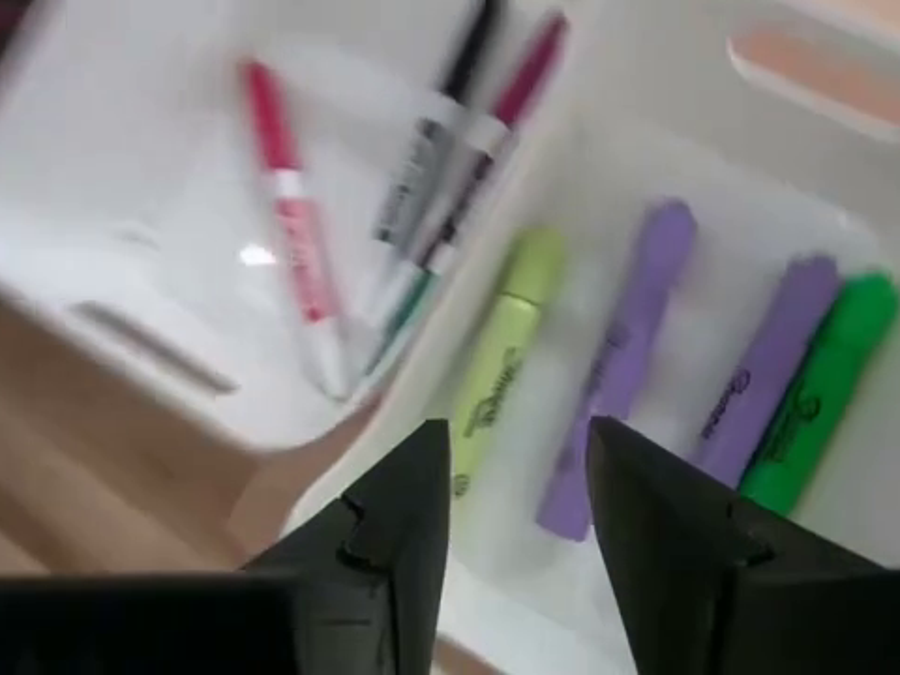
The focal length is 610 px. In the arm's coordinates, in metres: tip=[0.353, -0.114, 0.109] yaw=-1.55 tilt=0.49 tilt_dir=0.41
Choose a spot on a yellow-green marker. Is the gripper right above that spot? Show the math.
Yellow-green marker: pixel (537, 259)
Spot straight below the gripper: (557, 418)
Error right in the image ≈ -0.006 m
Error up in the image ≈ 0.056 m
Image right, in the arm's axes = (cos(yaw), sin(yaw)) = (cos(-1.55), sin(-1.55)) = (0.021, -1.000)
Image up, in the arm's axes = (-sin(yaw), cos(yaw)) = (1.000, 0.021)
Move = error right * image right + error up * image up = -0.006 * (0.021, -1.000) + 0.056 * (1.000, 0.021) = (0.056, 0.007) m
Target = tip + move = (0.353, -0.114) + (0.056, 0.007) = (0.409, -0.107) m
Length of the move = sqrt(0.056^2 + 0.007^2) = 0.056 m
Lined up (within 0.02 m)? 0.056 >= 0.02, so no
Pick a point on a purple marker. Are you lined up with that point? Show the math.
Purple marker: pixel (670, 225)
Spot straight below the gripper: (557, 418)
Error right in the image ≈ 0.038 m
Error up in the image ≈ 0.066 m
Image right, in the arm's axes = (cos(yaw), sin(yaw)) = (cos(-1.55), sin(-1.55)) = (0.021, -1.000)
Image up, in the arm's axes = (-sin(yaw), cos(yaw)) = (1.000, 0.021)
Move = error right * image right + error up * image up = 0.038 * (0.021, -1.000) + 0.066 * (1.000, 0.021) = (0.067, -0.037) m
Target = tip + move = (0.353, -0.114) + (0.067, -0.037) = (0.420, -0.151) m
Length of the move = sqrt(0.067^2 + (-0.037)^2) = 0.077 m
Lined up (within 0.02 m)? 0.077 >= 0.02, so no
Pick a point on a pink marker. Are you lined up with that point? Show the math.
Pink marker: pixel (274, 134)
Spot straight below the gripper: (557, 418)
Error right in the image ≈ -0.110 m
Error up in the image ≈ 0.111 m
Image right, in the arm's axes = (cos(yaw), sin(yaw)) = (cos(-1.55), sin(-1.55)) = (0.021, -1.000)
Image up, in the arm's axes = (-sin(yaw), cos(yaw)) = (1.000, 0.021)
Move = error right * image right + error up * image up = -0.110 * (0.021, -1.000) + 0.111 * (1.000, 0.021) = (0.109, 0.112) m
Target = tip + move = (0.353, -0.114) + (0.109, 0.112) = (0.462, -0.002) m
Length of the move = sqrt(0.109^2 + 0.112^2) = 0.156 m
Lined up (within 0.02 m)? 0.156 >= 0.02, so no
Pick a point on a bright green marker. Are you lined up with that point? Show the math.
Bright green marker: pixel (854, 330)
Spot straight below the gripper: (557, 418)
Error right in the image ≈ 0.095 m
Error up in the image ≈ 0.030 m
Image right, in the arm's axes = (cos(yaw), sin(yaw)) = (cos(-1.55), sin(-1.55)) = (0.021, -1.000)
Image up, in the arm's axes = (-sin(yaw), cos(yaw)) = (1.000, 0.021)
Move = error right * image right + error up * image up = 0.095 * (0.021, -1.000) + 0.030 * (1.000, 0.021) = (0.032, -0.094) m
Target = tip + move = (0.353, -0.114) + (0.032, -0.094) = (0.385, -0.208) m
Length of the move = sqrt(0.032^2 + (-0.094)^2) = 0.099 m
Lined up (within 0.02 m)? 0.099 >= 0.02, so no
